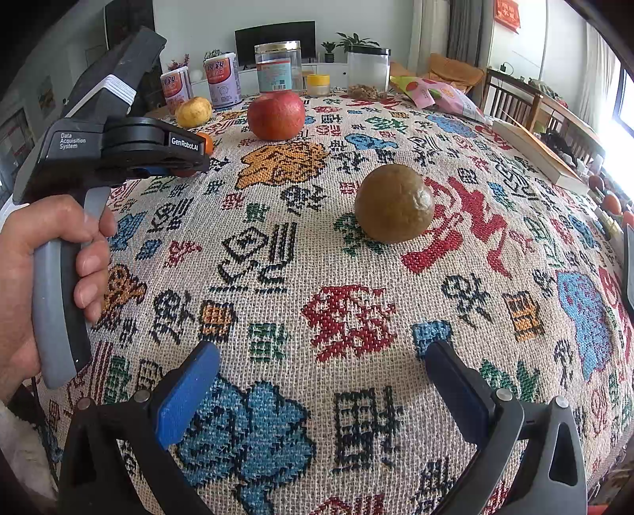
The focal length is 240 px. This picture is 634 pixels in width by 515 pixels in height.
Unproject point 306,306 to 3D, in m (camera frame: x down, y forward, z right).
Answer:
(0.017, 0.124, -0.007)

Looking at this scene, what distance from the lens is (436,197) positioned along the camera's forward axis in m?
0.179

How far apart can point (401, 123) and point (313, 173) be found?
201mm

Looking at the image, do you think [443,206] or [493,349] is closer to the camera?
[493,349]

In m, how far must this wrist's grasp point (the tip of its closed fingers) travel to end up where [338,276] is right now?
0.036

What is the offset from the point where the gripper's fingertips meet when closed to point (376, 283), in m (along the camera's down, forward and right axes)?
(-0.031, 0.002, 0.029)

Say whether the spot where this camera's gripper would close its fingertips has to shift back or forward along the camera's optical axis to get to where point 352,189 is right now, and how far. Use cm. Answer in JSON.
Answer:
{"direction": "forward", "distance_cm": 5.6}

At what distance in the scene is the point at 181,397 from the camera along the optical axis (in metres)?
0.067

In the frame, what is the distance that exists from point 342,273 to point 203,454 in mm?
118

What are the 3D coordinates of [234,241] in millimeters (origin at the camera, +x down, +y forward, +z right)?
(-20, 151, -56)

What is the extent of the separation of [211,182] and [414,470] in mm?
252

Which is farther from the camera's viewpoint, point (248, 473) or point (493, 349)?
point (493, 349)

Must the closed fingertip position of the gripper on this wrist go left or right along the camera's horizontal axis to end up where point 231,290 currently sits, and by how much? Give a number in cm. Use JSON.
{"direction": "left", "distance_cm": 5.1}

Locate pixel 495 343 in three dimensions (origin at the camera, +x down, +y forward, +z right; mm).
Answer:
(39, 105, 97)

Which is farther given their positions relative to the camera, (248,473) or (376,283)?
(376,283)

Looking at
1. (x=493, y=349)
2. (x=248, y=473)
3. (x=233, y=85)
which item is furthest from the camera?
(x=233, y=85)

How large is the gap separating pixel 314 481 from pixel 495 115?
245.3 centimetres

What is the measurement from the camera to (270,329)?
11.6cm

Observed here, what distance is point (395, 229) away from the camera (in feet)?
0.414

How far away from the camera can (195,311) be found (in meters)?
0.121

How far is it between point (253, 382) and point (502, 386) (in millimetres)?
125

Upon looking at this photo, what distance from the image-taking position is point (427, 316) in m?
0.118

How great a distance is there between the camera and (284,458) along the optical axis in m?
0.079

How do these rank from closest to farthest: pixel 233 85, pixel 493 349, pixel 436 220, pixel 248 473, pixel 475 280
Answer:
pixel 248 473, pixel 493 349, pixel 475 280, pixel 436 220, pixel 233 85

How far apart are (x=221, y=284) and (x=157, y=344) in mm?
52

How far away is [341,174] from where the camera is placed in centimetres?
19.6

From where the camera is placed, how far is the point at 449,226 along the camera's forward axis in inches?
6.29
